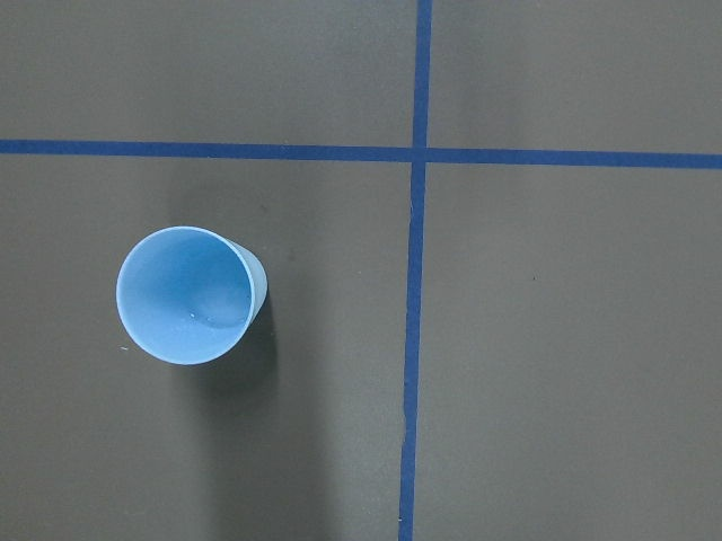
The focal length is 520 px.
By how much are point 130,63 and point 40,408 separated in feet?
0.847

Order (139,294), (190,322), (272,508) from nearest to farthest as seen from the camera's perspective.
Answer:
(139,294) < (190,322) < (272,508)

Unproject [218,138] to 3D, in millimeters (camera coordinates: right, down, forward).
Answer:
(-101, -92, 367)

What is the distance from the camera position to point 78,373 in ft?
1.240

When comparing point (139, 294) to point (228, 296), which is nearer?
point (139, 294)

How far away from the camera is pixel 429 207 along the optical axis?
0.364 m

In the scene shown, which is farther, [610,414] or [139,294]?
[610,414]

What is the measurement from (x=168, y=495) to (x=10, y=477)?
0.119 m

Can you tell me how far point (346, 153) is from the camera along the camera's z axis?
36.4cm

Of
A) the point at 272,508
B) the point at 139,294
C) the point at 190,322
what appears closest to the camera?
the point at 139,294

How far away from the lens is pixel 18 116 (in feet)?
1.215

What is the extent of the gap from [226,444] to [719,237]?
377mm

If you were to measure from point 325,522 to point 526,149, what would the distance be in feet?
0.992

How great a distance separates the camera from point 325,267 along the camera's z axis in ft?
1.210

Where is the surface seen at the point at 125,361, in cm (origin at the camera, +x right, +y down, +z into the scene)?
(-17.1, 6.7, 37.7)

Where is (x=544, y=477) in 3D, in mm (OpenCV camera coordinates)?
(131, 149, 371)

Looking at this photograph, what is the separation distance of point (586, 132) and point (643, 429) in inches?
8.39

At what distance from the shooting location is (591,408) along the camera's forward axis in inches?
14.47

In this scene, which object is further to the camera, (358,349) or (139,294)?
(358,349)

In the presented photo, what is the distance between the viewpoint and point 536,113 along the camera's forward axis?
0.359 m

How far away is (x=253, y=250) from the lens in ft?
1.217

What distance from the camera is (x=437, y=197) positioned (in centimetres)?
36.4

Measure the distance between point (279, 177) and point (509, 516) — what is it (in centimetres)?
29.3
